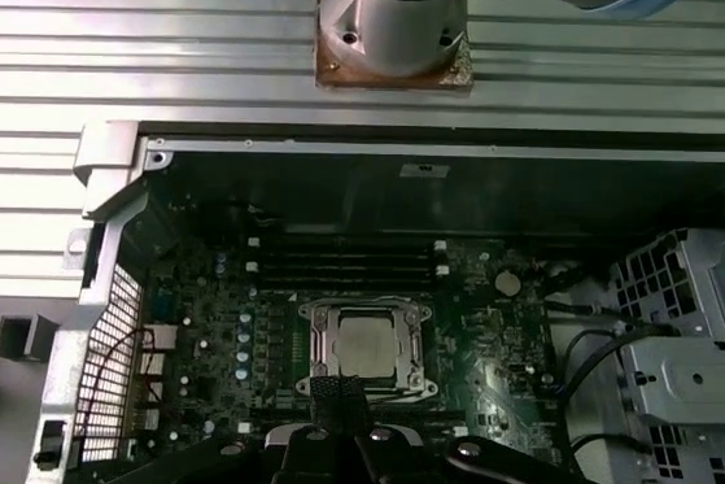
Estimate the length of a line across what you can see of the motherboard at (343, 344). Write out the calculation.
Actual span ≈ 30.0 cm
Endpoints: (147, 338), (553, 352)
Span in pixels = √((553 - 147)² + (352 - 338)²) = 406 px
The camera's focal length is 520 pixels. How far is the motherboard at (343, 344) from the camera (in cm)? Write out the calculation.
Distance from the camera = focal length · actual span / span in pixels = 520 · 30.0 / 406 = 38.4 cm
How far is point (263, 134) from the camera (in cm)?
29.1
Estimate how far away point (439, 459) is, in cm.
10.6
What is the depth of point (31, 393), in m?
0.385
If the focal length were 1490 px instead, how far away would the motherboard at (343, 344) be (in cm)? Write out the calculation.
Distance from the camera = focal length · actual span / span in pixels = 1490 · 30.0 / 406 = 110.1 cm
